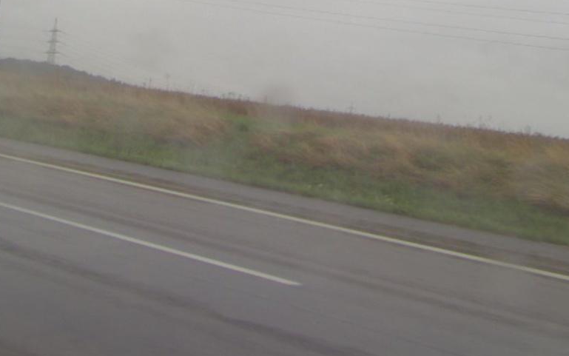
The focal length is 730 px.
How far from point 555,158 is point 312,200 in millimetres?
6384

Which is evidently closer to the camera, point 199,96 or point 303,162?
point 303,162

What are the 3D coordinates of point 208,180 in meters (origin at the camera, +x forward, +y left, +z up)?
(16.47, 1.72, -0.03)

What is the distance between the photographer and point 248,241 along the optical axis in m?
8.64

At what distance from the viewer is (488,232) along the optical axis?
1332 cm

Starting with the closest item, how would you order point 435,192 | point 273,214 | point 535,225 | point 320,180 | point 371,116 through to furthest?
point 273,214 → point 535,225 → point 435,192 → point 320,180 → point 371,116

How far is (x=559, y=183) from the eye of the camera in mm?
16292

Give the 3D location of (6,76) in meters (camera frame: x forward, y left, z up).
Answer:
(29.60, 11.39, 4.01)

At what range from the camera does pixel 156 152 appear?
2066cm

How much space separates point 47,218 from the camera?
27.3 feet

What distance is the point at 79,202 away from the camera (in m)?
10.00

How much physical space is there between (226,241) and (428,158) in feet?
35.7

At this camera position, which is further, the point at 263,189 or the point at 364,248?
the point at 263,189

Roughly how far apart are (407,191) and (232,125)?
6.71 metres

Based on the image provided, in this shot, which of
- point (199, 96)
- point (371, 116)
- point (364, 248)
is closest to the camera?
point (364, 248)

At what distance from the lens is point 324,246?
8900mm

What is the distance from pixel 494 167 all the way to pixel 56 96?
15.6 meters

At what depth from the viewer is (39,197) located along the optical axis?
980 centimetres

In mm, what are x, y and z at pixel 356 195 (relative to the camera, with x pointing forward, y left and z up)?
(17090, -1665, -376)

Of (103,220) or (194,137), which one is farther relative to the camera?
(194,137)

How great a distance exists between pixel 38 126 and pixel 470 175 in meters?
13.9

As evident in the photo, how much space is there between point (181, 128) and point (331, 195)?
306 inches

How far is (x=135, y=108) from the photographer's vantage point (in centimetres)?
2420
